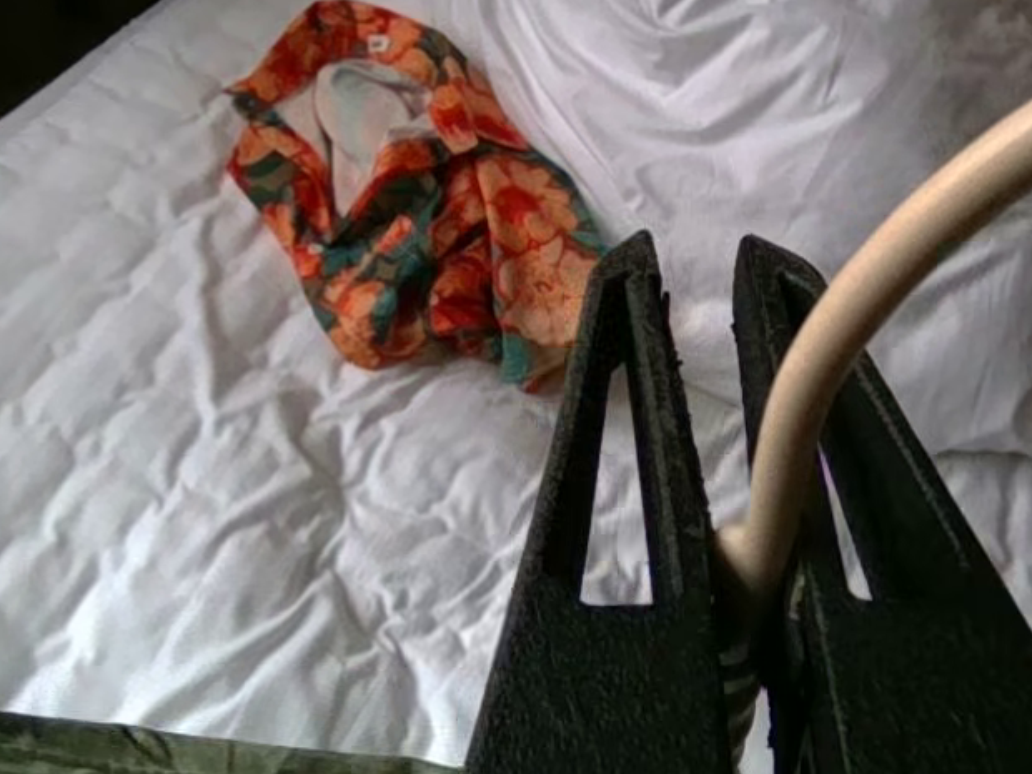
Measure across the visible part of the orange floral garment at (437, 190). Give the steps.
Real size ≈ 22.4 cm
Opposite edges: (310, 301), (511, 126)
Apparent size = √((511 − 310)² + (301 − 126)²) = 267 px
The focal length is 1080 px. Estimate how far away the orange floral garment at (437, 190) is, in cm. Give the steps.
Distance = focal length × real size ÷ apparent size = 1080 × 22.4 ÷ 267 = 90.6 cm
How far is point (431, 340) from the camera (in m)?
0.868
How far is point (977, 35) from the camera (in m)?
0.851
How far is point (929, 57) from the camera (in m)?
0.832
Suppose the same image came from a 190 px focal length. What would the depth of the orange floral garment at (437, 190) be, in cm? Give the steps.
Distance = focal length × real size ÷ apparent size = 190 × 22.4 ÷ 267 = 15.9 cm
